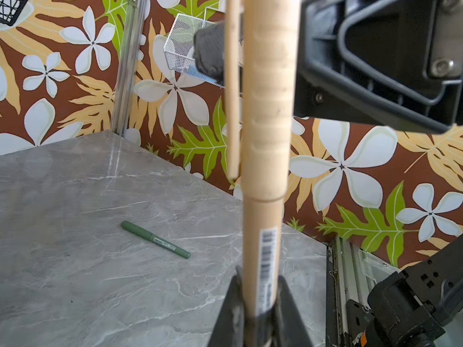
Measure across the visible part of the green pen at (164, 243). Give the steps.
Real size ≈ 13.9 cm
Endpoints: (121, 222), (189, 255)
Size in pixels = √((189 - 121)² + (255 - 222)²) = 76 px
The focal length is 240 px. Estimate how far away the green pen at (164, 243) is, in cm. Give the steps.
Depth = focal length × real size / size in pixels = 240 × 13.9 / 76 = 43.9 cm
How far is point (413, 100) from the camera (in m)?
0.097
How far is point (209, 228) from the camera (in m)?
0.533
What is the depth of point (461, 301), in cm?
31.9
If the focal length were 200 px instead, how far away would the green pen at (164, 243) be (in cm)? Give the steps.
Depth = focal length × real size / size in pixels = 200 × 13.9 / 76 = 36.6 cm
